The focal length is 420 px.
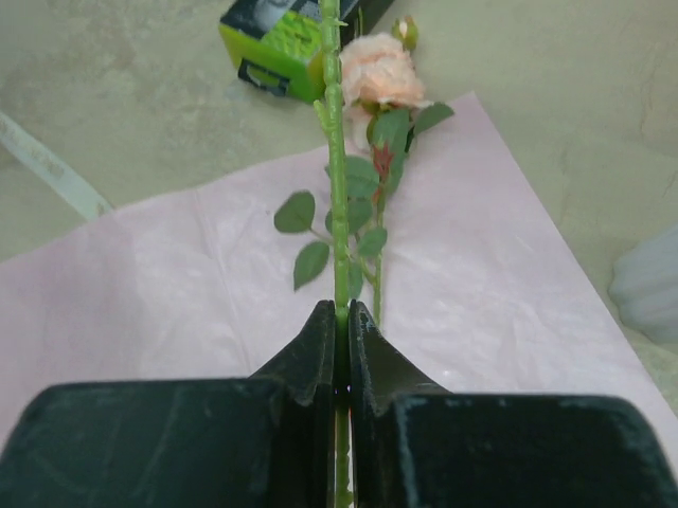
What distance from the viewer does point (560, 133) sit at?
36.8 centimetres

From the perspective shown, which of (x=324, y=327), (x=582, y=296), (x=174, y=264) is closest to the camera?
(x=324, y=327)

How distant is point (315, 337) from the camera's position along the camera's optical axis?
0.349 ft

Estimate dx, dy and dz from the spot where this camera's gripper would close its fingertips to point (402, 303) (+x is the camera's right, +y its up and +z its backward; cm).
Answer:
(4.4, -1.6, -17.9)

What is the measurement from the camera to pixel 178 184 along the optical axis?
0.37 meters

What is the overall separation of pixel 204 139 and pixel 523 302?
31.3 centimetres

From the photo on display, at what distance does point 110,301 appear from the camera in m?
0.34

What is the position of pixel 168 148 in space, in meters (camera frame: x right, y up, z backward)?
(-0.166, 0.104, -0.385)

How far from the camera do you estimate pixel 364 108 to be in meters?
0.35

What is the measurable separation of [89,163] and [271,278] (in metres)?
0.21

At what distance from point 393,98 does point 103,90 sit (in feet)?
0.98

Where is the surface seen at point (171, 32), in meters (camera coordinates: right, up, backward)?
(-0.184, 0.238, -0.429)

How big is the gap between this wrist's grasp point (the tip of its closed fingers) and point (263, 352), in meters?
0.19

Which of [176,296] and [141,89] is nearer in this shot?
[176,296]

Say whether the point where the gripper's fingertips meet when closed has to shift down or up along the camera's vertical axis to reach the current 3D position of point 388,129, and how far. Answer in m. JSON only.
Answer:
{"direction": "up", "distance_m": 0.122}

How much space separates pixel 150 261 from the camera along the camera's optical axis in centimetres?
34.8

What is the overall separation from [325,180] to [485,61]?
0.645 feet

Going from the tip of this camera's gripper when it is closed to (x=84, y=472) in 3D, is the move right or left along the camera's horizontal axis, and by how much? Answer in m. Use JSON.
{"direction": "left", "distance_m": 0.018}

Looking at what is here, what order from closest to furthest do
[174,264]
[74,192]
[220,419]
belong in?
[220,419] < [174,264] < [74,192]

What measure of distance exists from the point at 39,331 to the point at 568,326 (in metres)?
0.42

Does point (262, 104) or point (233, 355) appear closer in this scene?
point (233, 355)

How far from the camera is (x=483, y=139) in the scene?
1.212ft

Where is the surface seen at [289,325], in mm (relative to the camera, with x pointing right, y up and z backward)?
(-45, -51, -327)

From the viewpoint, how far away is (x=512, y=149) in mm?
365

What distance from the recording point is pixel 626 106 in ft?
1.23

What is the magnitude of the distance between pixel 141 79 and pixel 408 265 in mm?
323

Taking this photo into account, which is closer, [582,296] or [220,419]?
[220,419]
